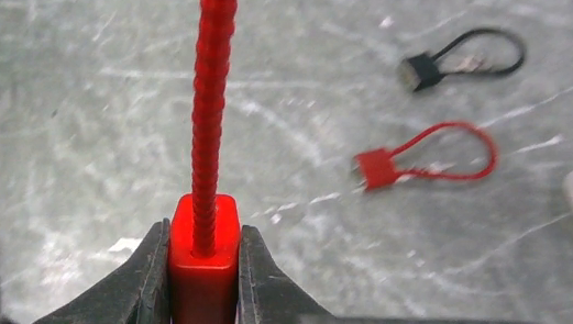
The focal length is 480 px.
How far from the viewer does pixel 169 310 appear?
0.416 feet

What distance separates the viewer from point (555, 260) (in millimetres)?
443

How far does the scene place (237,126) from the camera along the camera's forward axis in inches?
18.76

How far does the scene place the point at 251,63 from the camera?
20.13 inches

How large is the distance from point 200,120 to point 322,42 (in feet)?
1.509

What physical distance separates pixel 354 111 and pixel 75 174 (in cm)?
28.3

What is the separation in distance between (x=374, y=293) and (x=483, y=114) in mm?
218

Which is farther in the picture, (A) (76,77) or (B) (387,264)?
(A) (76,77)

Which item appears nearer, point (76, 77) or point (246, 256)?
point (246, 256)

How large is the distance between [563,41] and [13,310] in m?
0.613

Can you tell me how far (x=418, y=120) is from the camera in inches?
19.50

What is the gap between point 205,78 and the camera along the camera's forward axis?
82 mm

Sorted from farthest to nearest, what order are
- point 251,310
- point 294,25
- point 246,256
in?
point 294,25 > point 246,256 > point 251,310

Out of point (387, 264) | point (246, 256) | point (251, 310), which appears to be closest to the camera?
point (251, 310)

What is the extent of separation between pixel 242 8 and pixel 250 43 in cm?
5.1

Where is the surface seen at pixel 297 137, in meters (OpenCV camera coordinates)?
(0.009, -0.023, 0.476)

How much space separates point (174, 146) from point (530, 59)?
1.259ft

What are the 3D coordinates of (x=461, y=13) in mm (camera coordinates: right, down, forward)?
(191, -164, 559)

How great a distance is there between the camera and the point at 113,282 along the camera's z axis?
92mm

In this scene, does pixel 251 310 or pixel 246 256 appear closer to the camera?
pixel 251 310

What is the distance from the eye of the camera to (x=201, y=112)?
87 millimetres

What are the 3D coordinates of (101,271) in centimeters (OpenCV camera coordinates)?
(-16.4, 9.7, 40.3)

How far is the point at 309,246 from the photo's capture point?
16.90 inches
